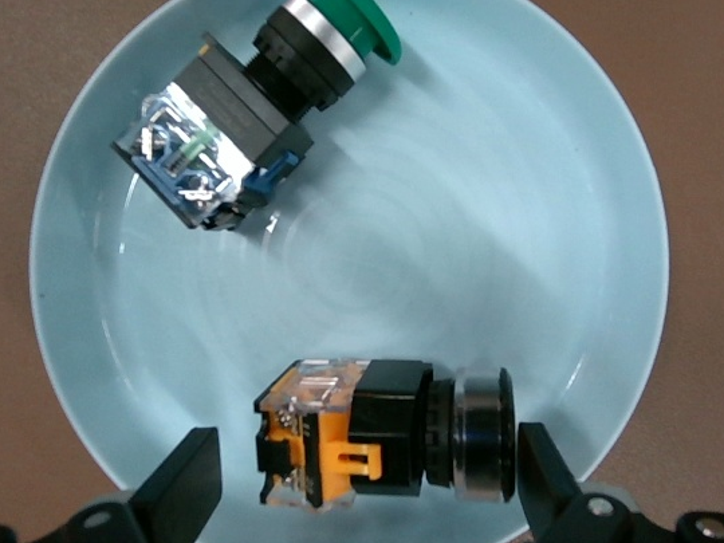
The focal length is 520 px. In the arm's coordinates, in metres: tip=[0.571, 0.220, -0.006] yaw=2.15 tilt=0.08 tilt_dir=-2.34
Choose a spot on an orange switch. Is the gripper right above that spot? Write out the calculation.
Orange switch: pixel (385, 433)
Where the gripper would land: (371, 436)
Offset right in the picture ~ 0.006 m
Offset up in the picture ~ 0.013 m
Picture right, in the arm's axes = (cos(yaw), sin(yaw)) = (cos(2.15), sin(2.15)) = (-0.547, 0.837)
Picture up, in the arm's axes = (-sin(yaw), cos(yaw)) = (-0.837, -0.547)
Move = offset right * picture right + offset up * picture up = 0.006 * (-0.547, 0.837) + 0.013 * (-0.837, -0.547) = (-0.014, -0.002) m
Target = tip + move = (0.571, 0.220) + (-0.014, -0.002) = (0.557, 0.218) m
Length of the move = sqrt((-0.014)**2 + (-0.002)**2) = 0.014 m
Lined up (within 0.02 m)? 0.014 < 0.02, so yes
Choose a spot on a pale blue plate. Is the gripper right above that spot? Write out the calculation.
Pale blue plate: pixel (614, 180)
Where the gripper would land: (371, 436)
Offset right in the picture ~ 0.076 m
Offset up in the picture ~ 0.080 m
Picture right, in the arm's axes = (cos(yaw), sin(yaw)) = (cos(2.15), sin(2.15)) = (-0.547, 0.837)
Picture up, in the arm's axes = (-sin(yaw), cos(yaw)) = (-0.837, -0.547)
Move = offset right * picture right + offset up * picture up = 0.076 * (-0.547, 0.837) + 0.080 * (-0.837, -0.547) = (-0.109, 0.020) m
Target = tip + move = (0.571, 0.220) + (-0.109, 0.020) = (0.462, 0.240) m
Length of the move = sqrt((-0.109)**2 + 0.020**2) = 0.111 m
Lined up (within 0.02 m)? 0.111 >= 0.02, so no
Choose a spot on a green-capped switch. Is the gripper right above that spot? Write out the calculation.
Green-capped switch: pixel (246, 94)
Where the gripper would land: (371, 436)
Offset right in the picture ~ -0.031 m
Offset up in the picture ~ 0.103 m
Picture right, in the arm's axes = (cos(yaw), sin(yaw)) = (cos(2.15), sin(2.15)) = (-0.547, 0.837)
Picture up, in the arm's axes = (-sin(yaw), cos(yaw)) = (-0.837, -0.547)
Move = offset right * picture right + offset up * picture up = -0.031 * (-0.547, 0.837) + 0.103 * (-0.837, -0.547) = (-0.069, -0.082) m
Target = tip + move = (0.571, 0.220) + (-0.069, -0.082) = (0.502, 0.138) m
Length of the move = sqrt((-0.069)**2 + (-0.082)**2) = 0.107 m
Lined up (within 0.02 m)? 0.107 >= 0.02, so no
